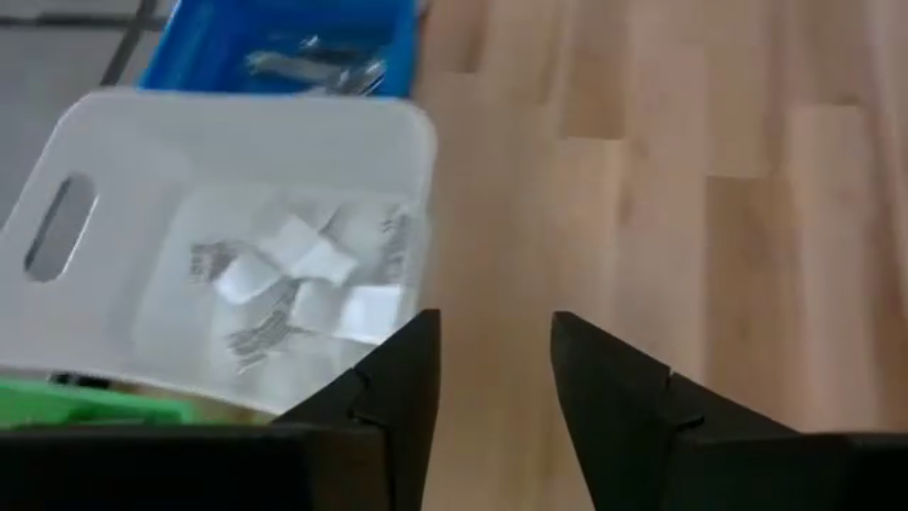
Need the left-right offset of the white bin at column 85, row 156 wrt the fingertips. My estimate is 8.0 in left.
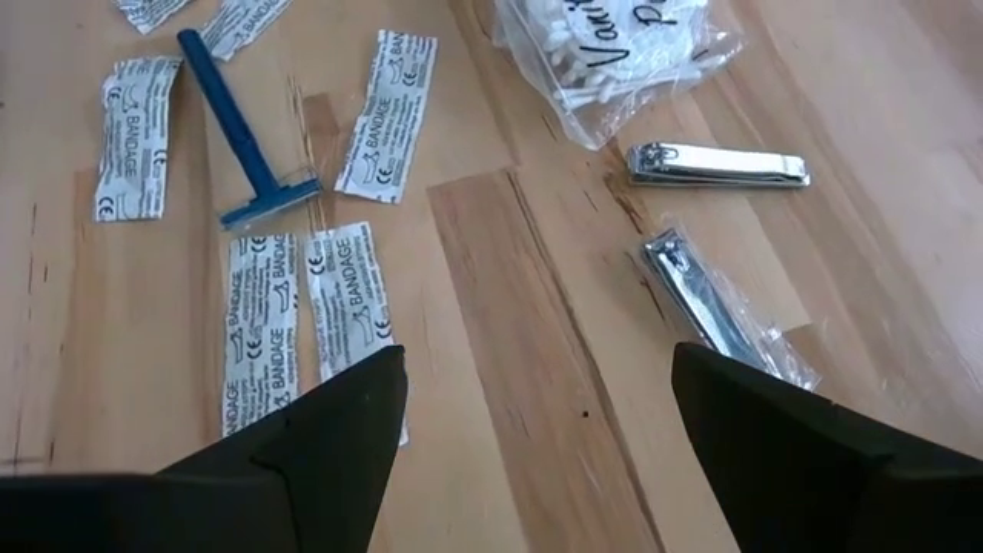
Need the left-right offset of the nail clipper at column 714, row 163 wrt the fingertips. My estimate is 3.1 in right.
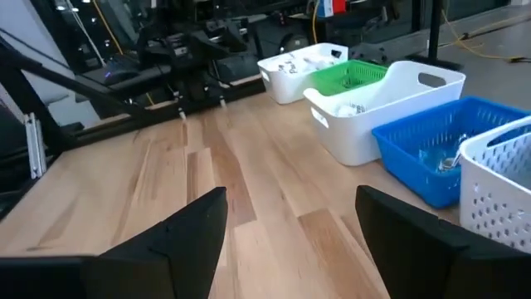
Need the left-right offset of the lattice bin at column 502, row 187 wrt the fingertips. My estimate is 6.0 in right.
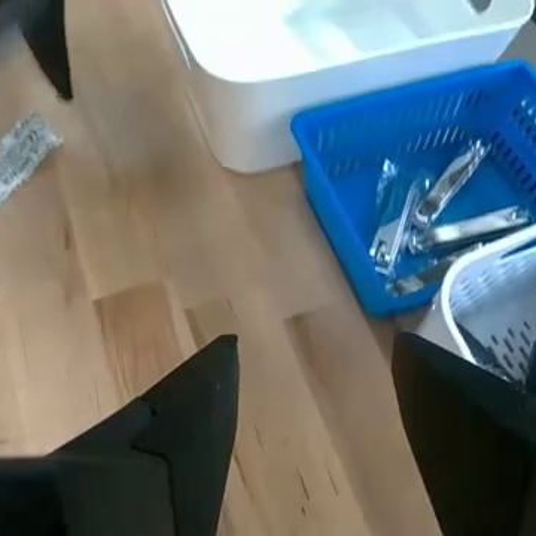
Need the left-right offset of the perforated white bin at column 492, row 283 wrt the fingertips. My estimate is 3.4 in right.
